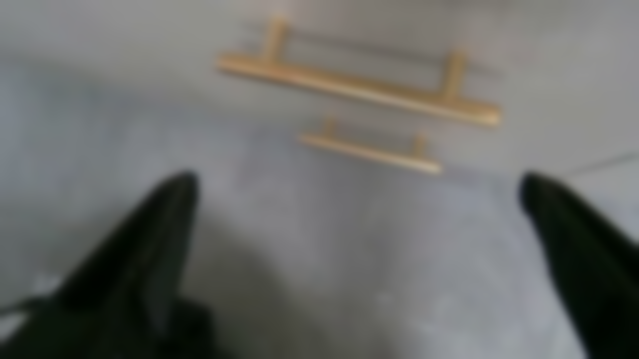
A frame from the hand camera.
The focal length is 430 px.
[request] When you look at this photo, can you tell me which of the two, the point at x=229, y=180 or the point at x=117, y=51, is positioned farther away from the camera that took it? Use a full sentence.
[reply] From the camera's viewpoint, the farther of the point at x=229, y=180 and the point at x=117, y=51 is the point at x=229, y=180.
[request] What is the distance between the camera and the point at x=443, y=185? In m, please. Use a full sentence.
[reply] The point at x=443, y=185 has a depth from the camera of 0.626 m.
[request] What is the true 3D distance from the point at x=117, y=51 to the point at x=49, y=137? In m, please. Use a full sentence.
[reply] A straight line from the point at x=117, y=51 to the point at x=49, y=137 would be 0.384 m long.
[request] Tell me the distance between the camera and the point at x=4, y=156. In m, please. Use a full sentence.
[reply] The distance between the lens and the point at x=4, y=156 is 0.750 m.
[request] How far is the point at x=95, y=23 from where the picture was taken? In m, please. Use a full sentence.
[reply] The range from the camera to the point at x=95, y=23 is 0.371 m.
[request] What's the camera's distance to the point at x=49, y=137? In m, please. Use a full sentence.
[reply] By my estimate, the point at x=49, y=137 is 0.738 m from the camera.
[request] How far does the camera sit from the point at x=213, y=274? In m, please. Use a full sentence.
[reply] The point at x=213, y=274 has a depth from the camera of 0.666 m.
